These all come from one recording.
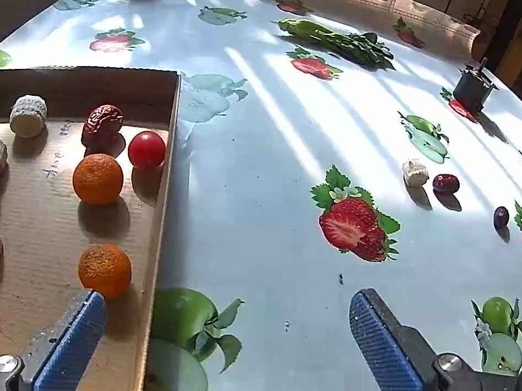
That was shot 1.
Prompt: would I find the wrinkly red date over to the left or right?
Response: Left.

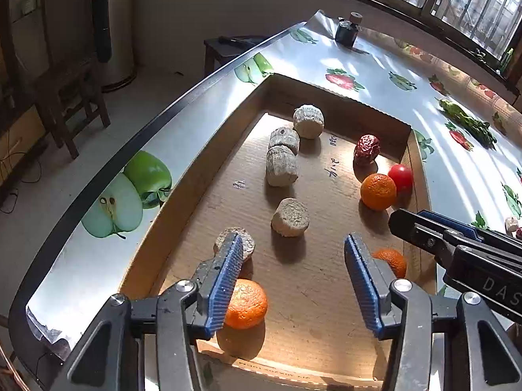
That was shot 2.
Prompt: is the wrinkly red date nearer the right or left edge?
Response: Right.

